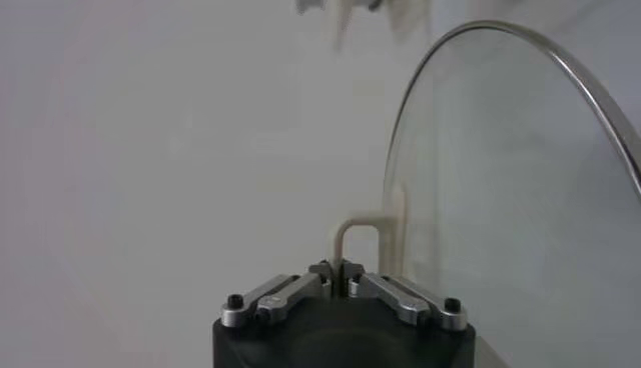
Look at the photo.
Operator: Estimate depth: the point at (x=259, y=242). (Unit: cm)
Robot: 60.6
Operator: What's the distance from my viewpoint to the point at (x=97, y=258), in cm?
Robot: 62.6
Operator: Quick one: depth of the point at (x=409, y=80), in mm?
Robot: 563
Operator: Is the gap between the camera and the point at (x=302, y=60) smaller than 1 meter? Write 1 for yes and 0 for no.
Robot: 1
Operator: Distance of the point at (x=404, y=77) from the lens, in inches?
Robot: 22.2
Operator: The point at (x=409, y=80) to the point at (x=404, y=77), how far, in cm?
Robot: 1.0
